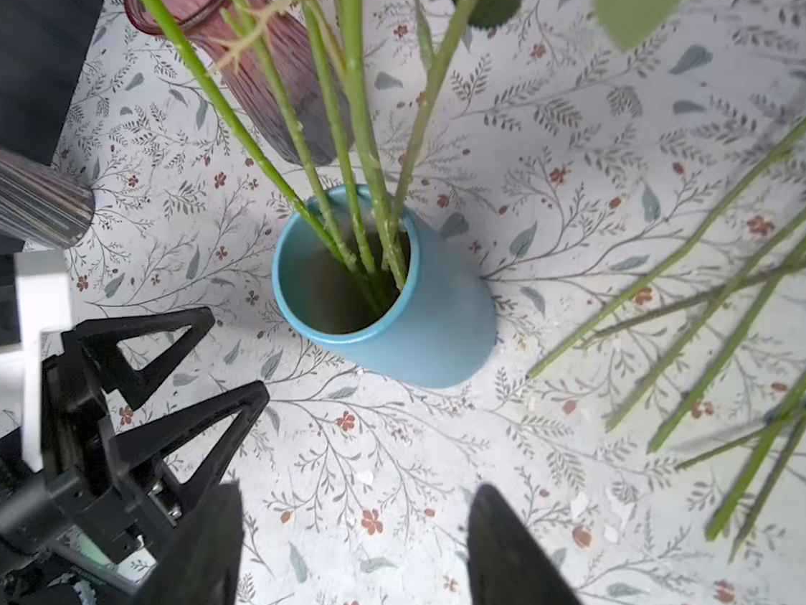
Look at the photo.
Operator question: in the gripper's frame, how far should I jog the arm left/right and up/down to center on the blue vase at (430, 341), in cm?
3.6 centimeters to the right, then 7.3 centimeters down.
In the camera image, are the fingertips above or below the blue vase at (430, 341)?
Below.
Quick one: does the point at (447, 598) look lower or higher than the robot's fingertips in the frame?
Lower.
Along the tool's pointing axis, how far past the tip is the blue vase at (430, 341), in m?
0.145 meters.
